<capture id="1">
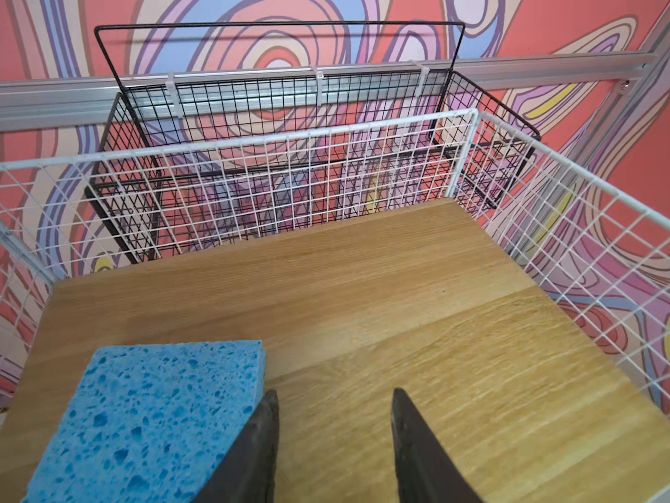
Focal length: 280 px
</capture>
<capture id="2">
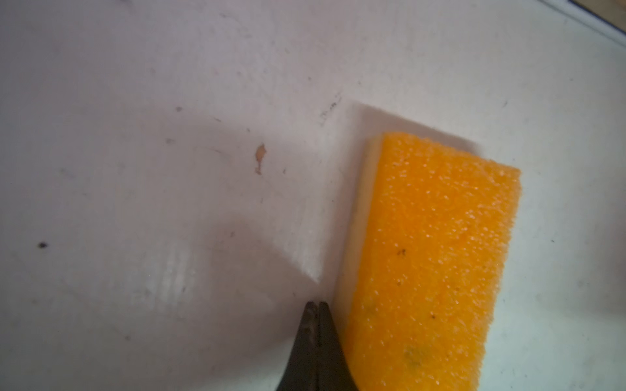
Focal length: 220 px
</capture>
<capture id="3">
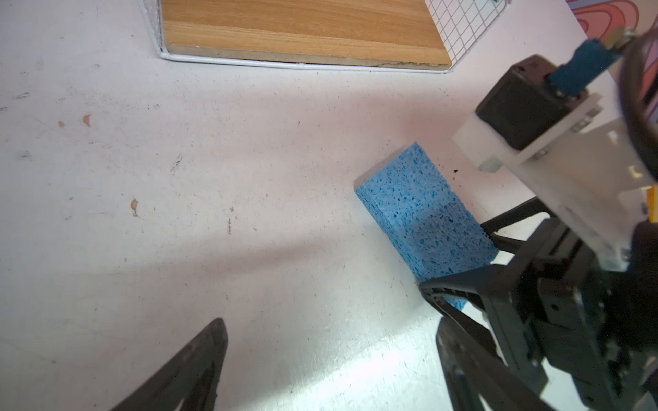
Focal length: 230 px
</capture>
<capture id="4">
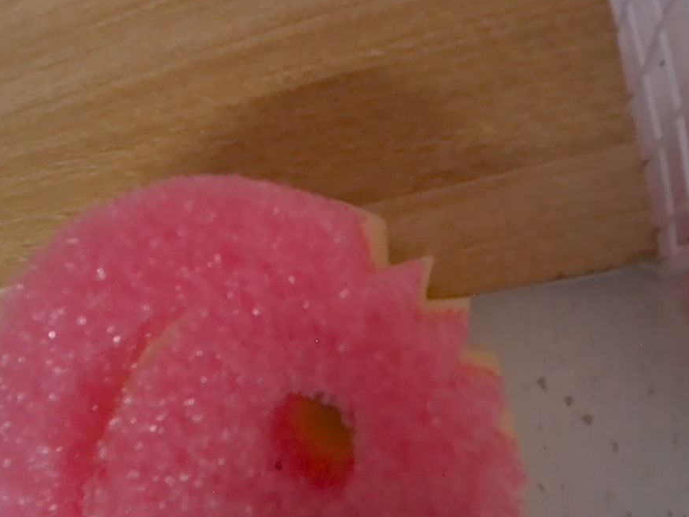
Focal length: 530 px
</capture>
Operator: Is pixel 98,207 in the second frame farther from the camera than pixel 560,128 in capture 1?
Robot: nope
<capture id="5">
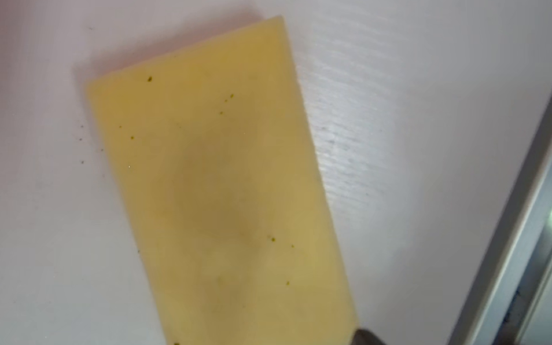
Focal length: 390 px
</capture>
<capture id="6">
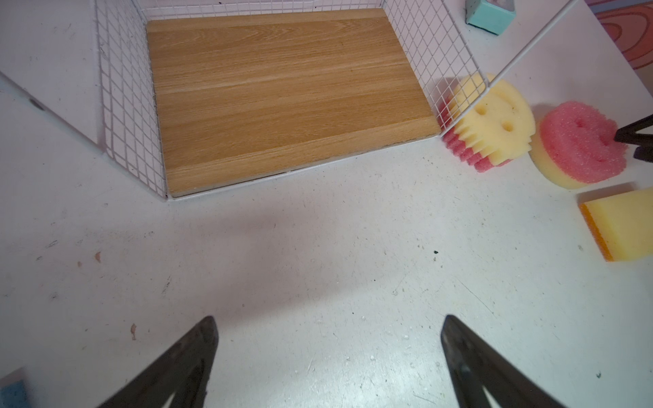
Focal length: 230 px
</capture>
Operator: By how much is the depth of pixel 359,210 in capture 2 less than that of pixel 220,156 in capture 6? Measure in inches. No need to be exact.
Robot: 5 inches
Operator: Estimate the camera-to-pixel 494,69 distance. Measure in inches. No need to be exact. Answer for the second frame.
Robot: 4 inches
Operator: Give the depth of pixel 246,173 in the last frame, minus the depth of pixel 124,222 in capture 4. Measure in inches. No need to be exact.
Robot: 5 inches
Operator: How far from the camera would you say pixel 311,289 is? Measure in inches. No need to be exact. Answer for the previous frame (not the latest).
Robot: 6 inches
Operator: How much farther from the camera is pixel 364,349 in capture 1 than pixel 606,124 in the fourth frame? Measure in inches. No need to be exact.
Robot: 2 inches
